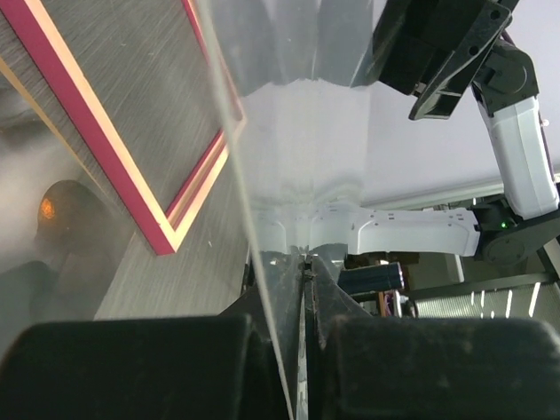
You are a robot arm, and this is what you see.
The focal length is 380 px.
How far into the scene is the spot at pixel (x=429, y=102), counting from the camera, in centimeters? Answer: 32.6cm
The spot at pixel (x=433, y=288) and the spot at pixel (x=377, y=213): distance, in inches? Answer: 175.7in
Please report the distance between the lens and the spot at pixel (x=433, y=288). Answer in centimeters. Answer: 457.9cm
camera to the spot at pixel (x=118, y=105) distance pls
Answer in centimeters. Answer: 36.6cm
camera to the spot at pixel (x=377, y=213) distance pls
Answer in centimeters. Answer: 58.5cm
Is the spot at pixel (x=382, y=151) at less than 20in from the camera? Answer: no
